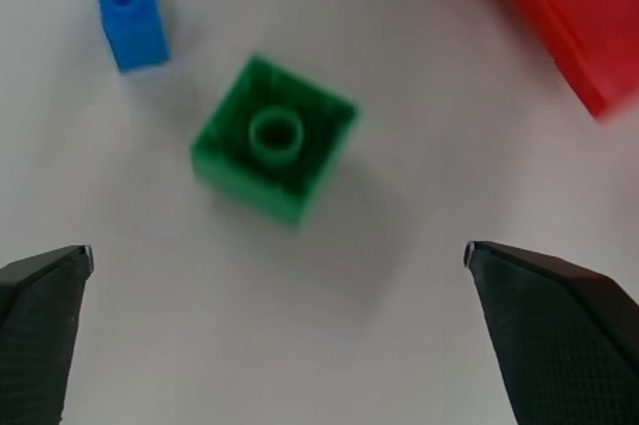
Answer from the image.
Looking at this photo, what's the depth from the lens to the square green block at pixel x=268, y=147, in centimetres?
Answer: It's 14.1 cm away.
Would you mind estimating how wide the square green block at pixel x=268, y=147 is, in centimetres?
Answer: I'd say 3.2 cm.
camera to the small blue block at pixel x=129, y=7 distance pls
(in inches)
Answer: 5.7 in from the camera.
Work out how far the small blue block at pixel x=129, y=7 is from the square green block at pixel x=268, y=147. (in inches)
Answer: About 2.1 in, straight-line.
